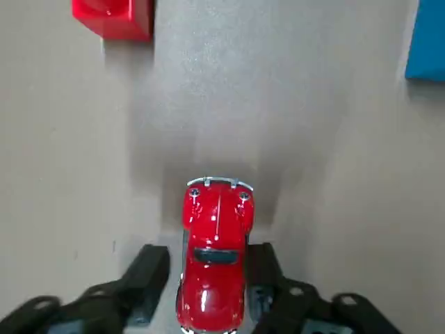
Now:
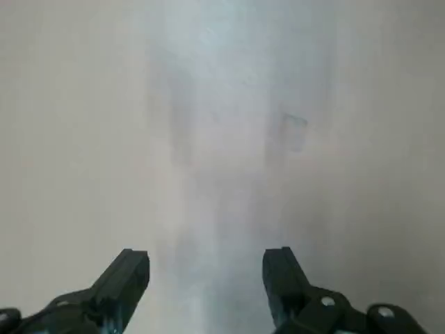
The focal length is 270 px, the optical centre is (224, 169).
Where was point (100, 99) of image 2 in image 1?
[30, 270]
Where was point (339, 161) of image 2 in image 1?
out of view
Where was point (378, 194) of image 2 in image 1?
out of view
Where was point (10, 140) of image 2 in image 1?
out of view
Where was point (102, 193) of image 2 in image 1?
out of view
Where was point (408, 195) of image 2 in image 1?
out of view
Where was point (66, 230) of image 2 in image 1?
out of view
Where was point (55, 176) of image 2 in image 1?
out of view
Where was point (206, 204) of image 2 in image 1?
out of view
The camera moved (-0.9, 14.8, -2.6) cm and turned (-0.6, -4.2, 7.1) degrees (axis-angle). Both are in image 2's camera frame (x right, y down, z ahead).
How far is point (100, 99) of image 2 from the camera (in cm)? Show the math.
In image 1: (30, 270)
Lens distortion: small
With the camera's turn undone = (30, 270) rotated by (0.6, 4.2, -7.1) degrees = (72, 283)
Disparity in y = 283 - 99 = 184 px
Pixels from centre = 283 - 169 = 114 px
Depth = (focal length * move down - pixels from centre * move ahead) / disparity = (270 * 14.8 - 114 * (-2.6)) / 184 = (3996 - (-296.4)) / 184 = 4292.4 / 184 = 23.3 cm
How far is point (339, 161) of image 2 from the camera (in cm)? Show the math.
In image 1: out of view, so can't triangulate
Estimated depth: about 23.2 cm
